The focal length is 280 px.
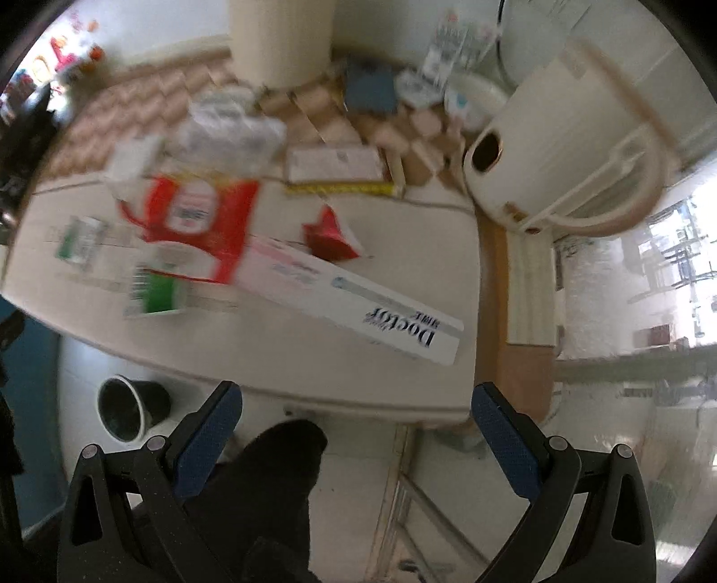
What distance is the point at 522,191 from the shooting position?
24.8 centimetres

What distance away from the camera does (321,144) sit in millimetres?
322

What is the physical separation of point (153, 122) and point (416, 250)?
49.2 centimetres

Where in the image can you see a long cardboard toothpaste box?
[355, 295]

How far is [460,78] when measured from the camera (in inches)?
12.65

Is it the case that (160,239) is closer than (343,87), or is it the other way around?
(160,239)

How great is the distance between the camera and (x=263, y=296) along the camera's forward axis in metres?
0.270

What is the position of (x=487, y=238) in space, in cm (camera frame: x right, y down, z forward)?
(17.0, -8.3, 32.5)

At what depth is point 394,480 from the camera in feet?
3.229

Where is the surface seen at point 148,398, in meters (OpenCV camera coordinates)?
(-0.717, 0.332, 0.722)

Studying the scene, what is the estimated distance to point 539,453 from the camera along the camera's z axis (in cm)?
6.2

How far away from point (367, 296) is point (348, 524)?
1157 mm

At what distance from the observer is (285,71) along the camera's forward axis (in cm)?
29.5

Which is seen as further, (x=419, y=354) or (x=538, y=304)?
(x=538, y=304)

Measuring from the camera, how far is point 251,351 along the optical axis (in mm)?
264

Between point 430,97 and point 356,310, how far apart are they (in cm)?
38.4

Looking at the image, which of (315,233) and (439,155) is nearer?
(315,233)

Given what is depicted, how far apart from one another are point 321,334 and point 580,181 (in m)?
0.312
